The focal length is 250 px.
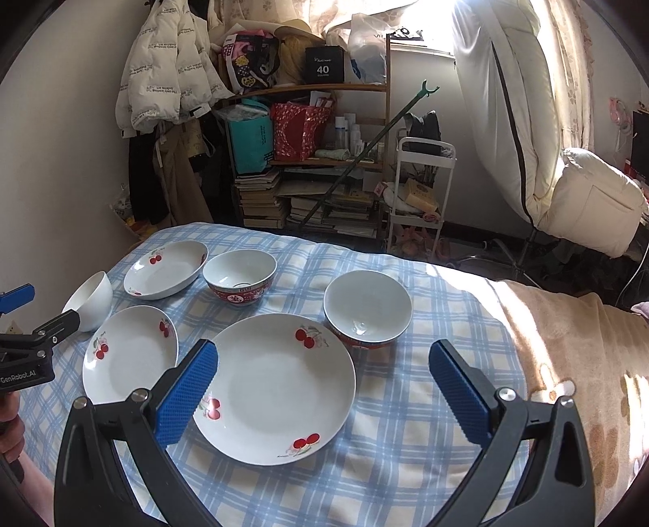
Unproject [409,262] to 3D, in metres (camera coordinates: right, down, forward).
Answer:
(0.159, -0.013, 0.448)

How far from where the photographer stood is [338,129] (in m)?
0.930

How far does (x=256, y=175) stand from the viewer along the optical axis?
3.348ft

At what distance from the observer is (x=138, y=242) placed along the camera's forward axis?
114.9 centimetres

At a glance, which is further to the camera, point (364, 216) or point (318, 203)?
point (364, 216)

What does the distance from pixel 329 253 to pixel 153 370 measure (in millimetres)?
354

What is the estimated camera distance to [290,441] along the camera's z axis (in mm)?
208

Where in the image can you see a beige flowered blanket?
(568, 364)

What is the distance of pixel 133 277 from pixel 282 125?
79.4 cm

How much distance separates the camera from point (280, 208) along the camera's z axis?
3.658 feet

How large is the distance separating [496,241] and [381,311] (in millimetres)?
1091

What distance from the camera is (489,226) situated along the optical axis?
116.1 centimetres

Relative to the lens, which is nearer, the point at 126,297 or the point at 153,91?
the point at 126,297

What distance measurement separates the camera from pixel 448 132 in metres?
0.949

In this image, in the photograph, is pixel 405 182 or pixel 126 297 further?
pixel 405 182

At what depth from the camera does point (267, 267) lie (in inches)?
15.36

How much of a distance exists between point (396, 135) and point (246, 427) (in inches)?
39.80

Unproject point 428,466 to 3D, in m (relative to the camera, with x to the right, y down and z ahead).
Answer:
(0.107, 0.202, 0.180)
